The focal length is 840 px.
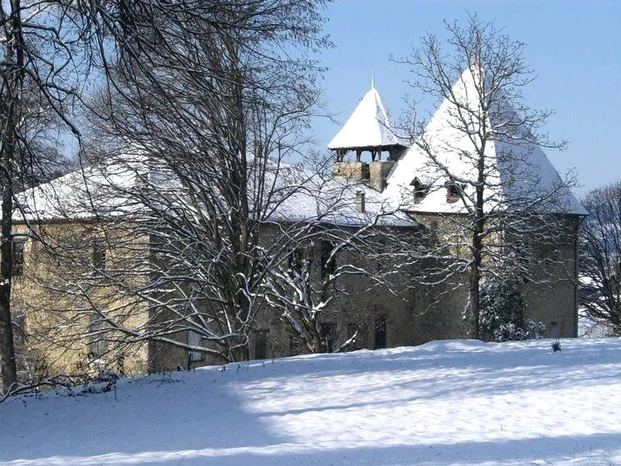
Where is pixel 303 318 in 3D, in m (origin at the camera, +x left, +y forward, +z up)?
(0.17, 22.06, -2.26)

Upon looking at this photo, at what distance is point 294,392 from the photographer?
46.2 ft

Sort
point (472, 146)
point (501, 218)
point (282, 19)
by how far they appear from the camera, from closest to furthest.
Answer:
point (282, 19) < point (501, 218) < point (472, 146)

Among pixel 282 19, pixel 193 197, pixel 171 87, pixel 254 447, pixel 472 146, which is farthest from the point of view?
pixel 472 146

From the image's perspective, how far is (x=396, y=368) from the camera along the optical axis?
52.7ft

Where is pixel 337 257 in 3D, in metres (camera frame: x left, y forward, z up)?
(-1.08, 33.50, -0.99)

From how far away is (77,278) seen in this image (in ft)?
69.6

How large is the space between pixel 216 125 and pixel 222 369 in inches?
218

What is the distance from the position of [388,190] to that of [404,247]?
1331cm

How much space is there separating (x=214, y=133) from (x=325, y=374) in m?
6.30

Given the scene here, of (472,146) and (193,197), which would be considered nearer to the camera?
(193,197)

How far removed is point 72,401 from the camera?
1424 centimetres

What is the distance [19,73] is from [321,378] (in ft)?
24.5

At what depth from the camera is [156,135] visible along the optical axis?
1714 cm

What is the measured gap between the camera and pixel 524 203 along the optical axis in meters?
26.8

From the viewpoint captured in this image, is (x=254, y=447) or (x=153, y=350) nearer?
(x=254, y=447)

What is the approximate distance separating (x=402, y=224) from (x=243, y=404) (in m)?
23.7

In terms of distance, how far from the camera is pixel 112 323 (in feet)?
68.7

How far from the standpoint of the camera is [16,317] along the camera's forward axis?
28432mm

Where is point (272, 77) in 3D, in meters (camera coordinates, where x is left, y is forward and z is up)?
(0.77, 17.02, 3.15)

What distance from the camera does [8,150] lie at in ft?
54.4

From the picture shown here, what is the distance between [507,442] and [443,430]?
3.62 ft

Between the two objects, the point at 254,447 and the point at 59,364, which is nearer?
the point at 254,447
